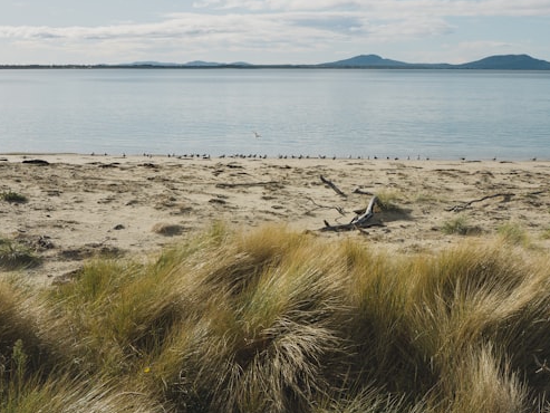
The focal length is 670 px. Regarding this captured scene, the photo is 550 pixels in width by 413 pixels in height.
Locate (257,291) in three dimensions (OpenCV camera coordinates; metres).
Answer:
(-0.12, 0.58, 4.66)

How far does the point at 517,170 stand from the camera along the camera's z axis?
1626cm

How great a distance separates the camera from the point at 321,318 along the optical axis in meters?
4.45

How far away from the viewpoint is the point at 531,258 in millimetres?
6028

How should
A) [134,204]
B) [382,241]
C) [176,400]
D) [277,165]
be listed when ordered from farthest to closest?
[277,165] > [134,204] > [382,241] > [176,400]

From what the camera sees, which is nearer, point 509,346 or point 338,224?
point 509,346

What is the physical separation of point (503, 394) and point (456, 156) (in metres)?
18.6

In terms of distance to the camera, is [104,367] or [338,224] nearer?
[104,367]

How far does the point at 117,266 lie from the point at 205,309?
1463mm

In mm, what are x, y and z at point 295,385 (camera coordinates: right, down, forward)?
(125, 1046, 4011)

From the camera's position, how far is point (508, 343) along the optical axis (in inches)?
172

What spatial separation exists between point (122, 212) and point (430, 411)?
21.9 feet

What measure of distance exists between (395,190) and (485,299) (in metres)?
7.33

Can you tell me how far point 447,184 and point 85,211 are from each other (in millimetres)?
7144

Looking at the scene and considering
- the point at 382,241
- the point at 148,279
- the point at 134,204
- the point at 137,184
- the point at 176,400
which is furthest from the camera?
the point at 137,184

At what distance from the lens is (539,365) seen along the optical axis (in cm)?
441

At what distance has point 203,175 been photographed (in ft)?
46.9

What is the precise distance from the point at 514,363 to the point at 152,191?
8.24 meters

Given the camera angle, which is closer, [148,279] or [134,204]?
[148,279]

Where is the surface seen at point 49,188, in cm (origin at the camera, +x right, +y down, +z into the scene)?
(-379, -33, 1158)

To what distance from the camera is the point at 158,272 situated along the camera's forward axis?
5052 mm

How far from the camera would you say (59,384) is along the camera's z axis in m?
3.79

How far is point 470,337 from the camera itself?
431cm
